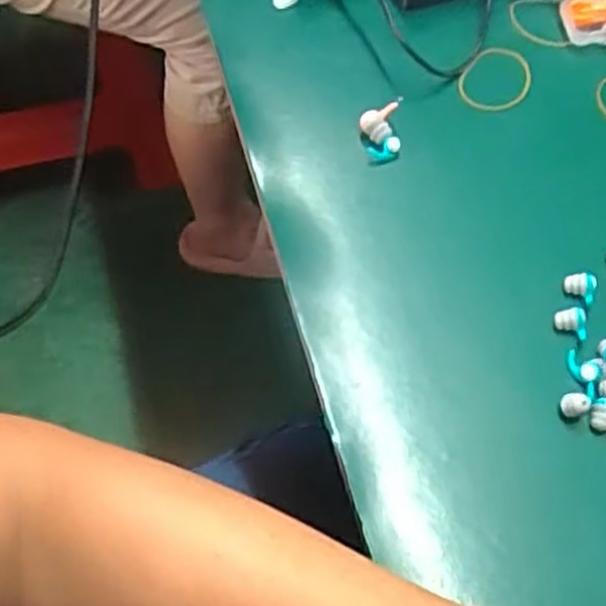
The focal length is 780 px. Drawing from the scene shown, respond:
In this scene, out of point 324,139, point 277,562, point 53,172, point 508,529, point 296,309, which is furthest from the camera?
point 53,172

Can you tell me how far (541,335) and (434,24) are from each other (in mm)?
218

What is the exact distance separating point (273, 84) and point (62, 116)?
0.752 meters

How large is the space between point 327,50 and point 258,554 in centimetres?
31.2

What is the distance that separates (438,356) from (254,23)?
244 mm

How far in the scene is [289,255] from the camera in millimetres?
393

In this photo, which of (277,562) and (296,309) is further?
(296,309)

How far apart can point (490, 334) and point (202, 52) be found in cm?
62.1

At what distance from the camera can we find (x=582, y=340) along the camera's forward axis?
37.1cm

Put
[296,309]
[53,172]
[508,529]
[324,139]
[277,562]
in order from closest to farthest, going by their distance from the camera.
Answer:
[277,562] < [508,529] < [296,309] < [324,139] < [53,172]

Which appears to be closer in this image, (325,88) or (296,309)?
(296,309)

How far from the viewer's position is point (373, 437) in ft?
1.141

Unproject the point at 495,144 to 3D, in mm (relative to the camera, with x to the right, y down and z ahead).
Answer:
(109, -89, 435)

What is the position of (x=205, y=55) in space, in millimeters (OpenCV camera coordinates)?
(-107, -277, 887)

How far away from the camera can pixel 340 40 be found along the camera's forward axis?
0.469 meters

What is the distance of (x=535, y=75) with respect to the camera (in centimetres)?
45.8

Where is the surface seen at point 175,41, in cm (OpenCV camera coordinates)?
(-14.0, -29.2, 88.6)

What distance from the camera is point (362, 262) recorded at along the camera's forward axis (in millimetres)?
393

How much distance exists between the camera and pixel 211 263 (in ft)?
4.057

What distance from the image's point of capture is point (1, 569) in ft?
0.846

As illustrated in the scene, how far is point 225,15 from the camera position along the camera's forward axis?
49.0 centimetres

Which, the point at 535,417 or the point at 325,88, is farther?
the point at 325,88

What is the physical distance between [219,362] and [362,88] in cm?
89.1
